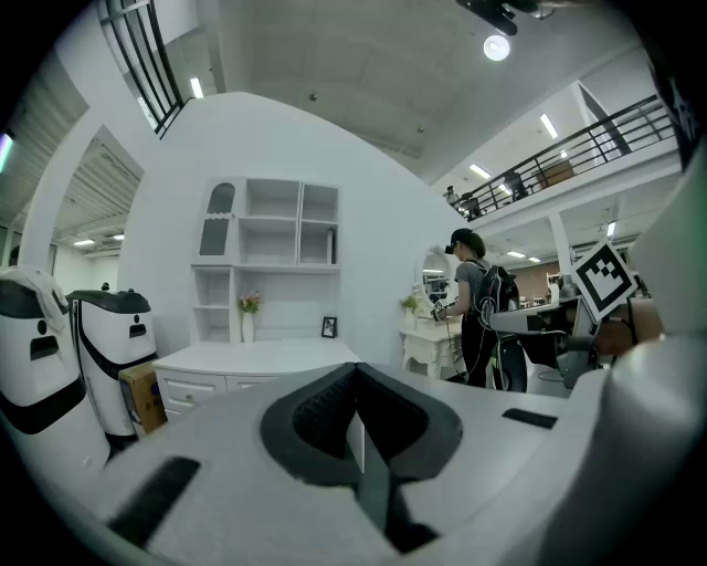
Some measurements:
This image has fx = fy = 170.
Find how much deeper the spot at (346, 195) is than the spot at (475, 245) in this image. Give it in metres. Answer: 0.386 m
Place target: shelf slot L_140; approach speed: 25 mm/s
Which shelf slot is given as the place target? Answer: The place target is shelf slot L_140.
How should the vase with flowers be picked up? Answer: Grip the vase gently around its body and keep it upright so the flowers don't fall out.
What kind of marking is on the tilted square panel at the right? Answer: A black and white blocky marker pattern
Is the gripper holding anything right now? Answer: No, nothing can be seen held in the gripper.
